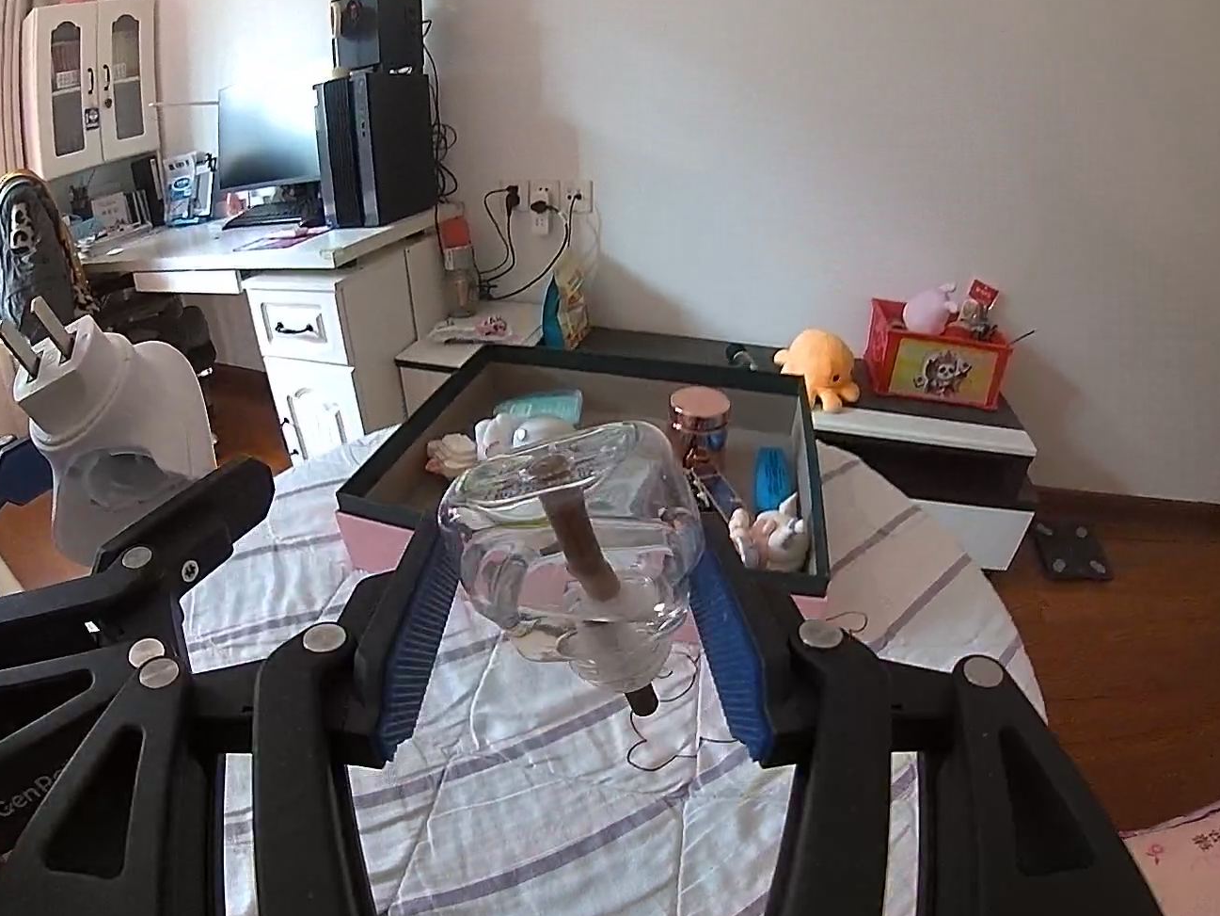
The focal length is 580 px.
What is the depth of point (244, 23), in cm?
150.9
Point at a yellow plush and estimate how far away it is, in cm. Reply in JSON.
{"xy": [815, 355], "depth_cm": 113.3}
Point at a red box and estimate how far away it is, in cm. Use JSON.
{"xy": [951, 368], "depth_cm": 109.8}
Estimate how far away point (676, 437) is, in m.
0.421
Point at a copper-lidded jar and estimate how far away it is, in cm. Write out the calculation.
Pixel: (700, 410)
Opposite edges: (669, 425), (727, 430)
Span in pixels = √((727 - 669)² + (430 - 425)²) = 58 px
True span ≈ 4.3 cm
Depth = focal length · true span / span in pixels = 580 · 4.3 / 58 = 43.0 cm
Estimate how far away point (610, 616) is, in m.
0.100
